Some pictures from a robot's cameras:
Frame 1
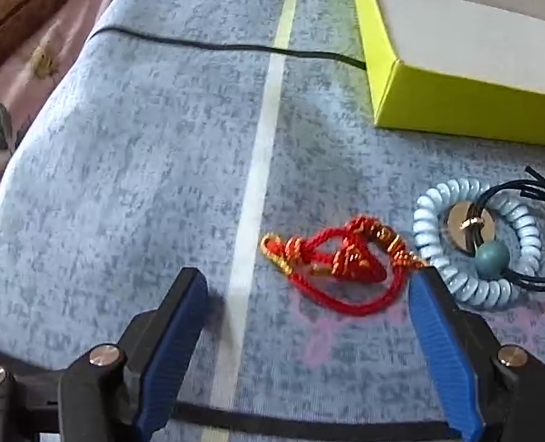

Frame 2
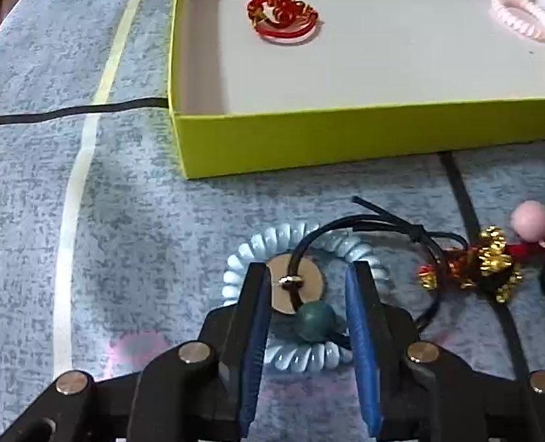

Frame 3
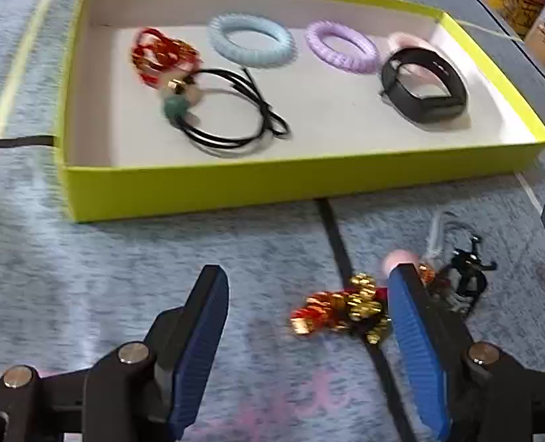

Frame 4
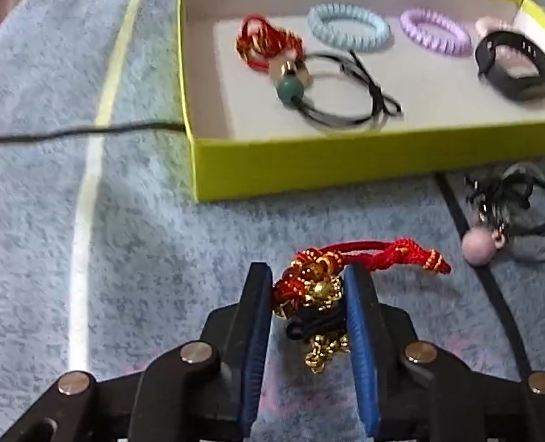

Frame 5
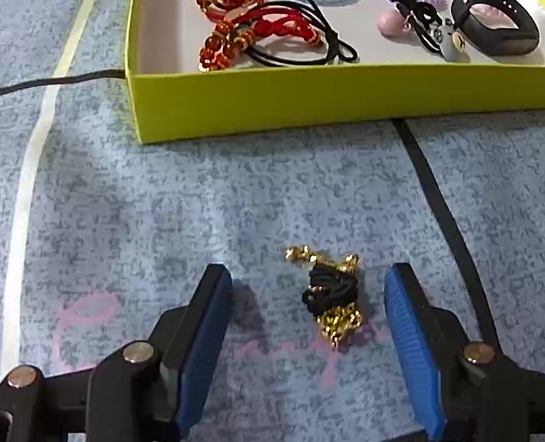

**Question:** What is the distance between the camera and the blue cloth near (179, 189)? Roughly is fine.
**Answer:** approximately 145 millimetres

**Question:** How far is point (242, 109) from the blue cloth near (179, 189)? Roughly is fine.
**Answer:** approximately 37 millimetres

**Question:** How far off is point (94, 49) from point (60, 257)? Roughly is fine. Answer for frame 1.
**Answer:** approximately 108 millimetres

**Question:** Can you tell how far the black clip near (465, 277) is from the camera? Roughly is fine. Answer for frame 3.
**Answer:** approximately 161 millimetres

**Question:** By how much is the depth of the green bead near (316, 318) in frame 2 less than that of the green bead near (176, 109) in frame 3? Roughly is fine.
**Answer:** 60 millimetres

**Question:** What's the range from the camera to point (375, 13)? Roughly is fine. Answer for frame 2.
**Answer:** approximately 216 millimetres

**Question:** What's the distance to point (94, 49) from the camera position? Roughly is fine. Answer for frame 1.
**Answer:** approximately 175 millimetres

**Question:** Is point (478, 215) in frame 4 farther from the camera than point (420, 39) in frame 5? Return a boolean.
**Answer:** false

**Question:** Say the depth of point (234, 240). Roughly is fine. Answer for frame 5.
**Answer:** approximately 138 millimetres

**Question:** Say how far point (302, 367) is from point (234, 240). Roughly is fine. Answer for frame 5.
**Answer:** approximately 48 millimetres

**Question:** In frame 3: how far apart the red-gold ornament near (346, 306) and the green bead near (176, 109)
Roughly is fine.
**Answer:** approximately 116 millimetres

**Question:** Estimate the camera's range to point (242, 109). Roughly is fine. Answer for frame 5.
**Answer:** approximately 145 millimetres

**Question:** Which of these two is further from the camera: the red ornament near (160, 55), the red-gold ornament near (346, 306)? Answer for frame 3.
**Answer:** the red ornament

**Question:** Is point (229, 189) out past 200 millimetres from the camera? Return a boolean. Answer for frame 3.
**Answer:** false

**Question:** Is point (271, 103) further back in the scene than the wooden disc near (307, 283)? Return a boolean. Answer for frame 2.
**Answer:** true

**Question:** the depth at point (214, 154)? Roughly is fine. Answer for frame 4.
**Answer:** approximately 138 millimetres

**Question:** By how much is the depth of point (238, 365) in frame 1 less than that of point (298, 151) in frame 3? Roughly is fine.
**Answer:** 84 millimetres

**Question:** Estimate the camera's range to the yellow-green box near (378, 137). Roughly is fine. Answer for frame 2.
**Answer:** approximately 147 millimetres

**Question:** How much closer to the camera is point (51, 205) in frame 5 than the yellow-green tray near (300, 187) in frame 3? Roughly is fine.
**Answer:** 38 millimetres

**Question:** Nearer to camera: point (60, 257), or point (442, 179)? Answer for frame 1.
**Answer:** point (60, 257)

